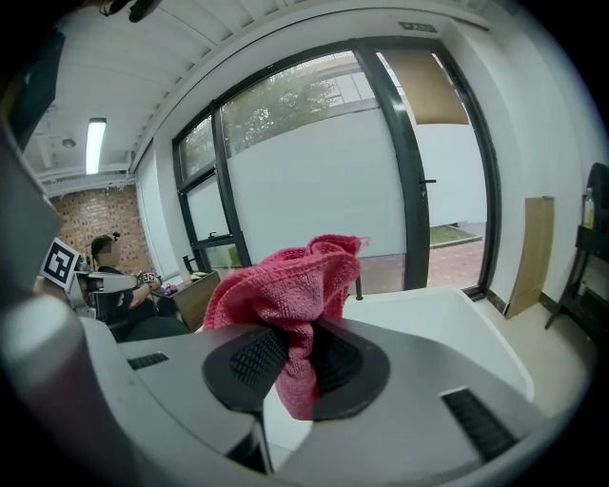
<question>What depth would a depth sensor at the camera report for the surface at (x=279, y=192)? Tell me briefly.</question>
<answer>It's about 124 cm away.</answer>
<question>What depth would a depth sensor at the camera report for the surface at (x=227, y=256)? Tell me briefly.</question>
<answer>It's about 169 cm away.</answer>
<question>What depth would a depth sensor at the camera report for the surface at (x=197, y=246)? Tell me briefly.</question>
<answer>It's about 173 cm away.</answer>
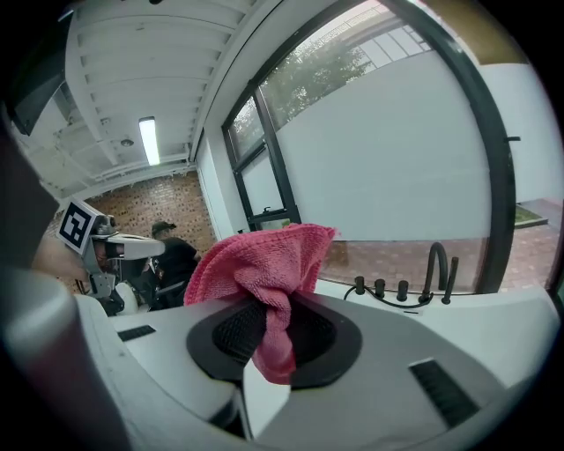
<question>What depth would a depth sensor at the camera report for the surface at (x=270, y=243)? Tell me briefly.</question>
<answer>It's about 9 cm away.</answer>
<question>What depth would a depth sensor at the camera report for the surface at (x=189, y=209)? Tell me briefly.</question>
<answer>It's about 265 cm away.</answer>
<question>What depth would a depth sensor at the camera report for the surface at (x=355, y=183)? Tell me briefly.</question>
<answer>It's about 87 cm away.</answer>
